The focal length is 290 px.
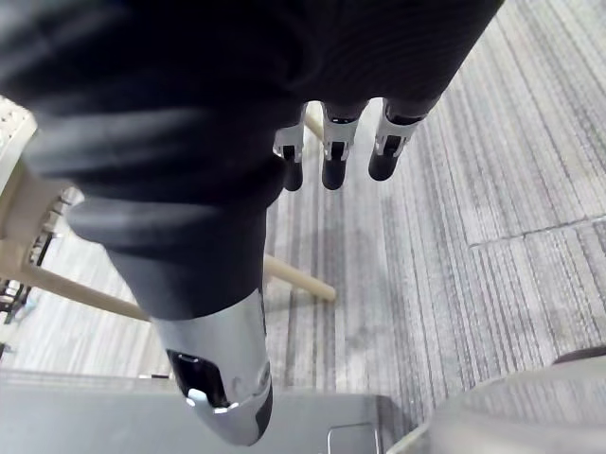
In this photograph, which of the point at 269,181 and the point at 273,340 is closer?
the point at 269,181

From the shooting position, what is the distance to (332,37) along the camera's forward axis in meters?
0.052

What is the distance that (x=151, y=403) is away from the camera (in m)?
0.186

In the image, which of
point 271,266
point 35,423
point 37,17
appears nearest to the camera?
point 37,17

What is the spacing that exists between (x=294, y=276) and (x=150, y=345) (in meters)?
0.594

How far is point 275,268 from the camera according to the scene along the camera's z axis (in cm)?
45.1

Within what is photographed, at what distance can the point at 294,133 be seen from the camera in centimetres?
13.1

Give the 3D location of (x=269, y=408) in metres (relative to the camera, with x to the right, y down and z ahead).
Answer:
(-0.007, 0.049, 0.083)

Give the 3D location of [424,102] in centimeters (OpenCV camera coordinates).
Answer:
(4.1, -4.3, 9.0)

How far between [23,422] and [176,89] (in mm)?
191

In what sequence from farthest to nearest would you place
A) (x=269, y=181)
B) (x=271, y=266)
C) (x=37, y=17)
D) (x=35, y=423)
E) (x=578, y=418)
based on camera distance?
(x=271, y=266)
(x=578, y=418)
(x=35, y=423)
(x=269, y=181)
(x=37, y=17)

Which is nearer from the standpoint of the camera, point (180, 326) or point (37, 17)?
point (37, 17)

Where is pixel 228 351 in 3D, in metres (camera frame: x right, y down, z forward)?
(-0.015, 0.026, 0.064)

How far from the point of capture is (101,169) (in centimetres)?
4.6

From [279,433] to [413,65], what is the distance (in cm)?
26.7

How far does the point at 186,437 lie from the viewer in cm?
18.5

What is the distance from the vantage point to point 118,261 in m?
0.054

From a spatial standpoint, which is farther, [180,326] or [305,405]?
[305,405]

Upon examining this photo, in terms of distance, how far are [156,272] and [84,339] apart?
4.074 feet

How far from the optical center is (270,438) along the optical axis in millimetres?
227

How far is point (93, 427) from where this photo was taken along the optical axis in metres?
0.158

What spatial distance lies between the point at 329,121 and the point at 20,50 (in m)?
0.123
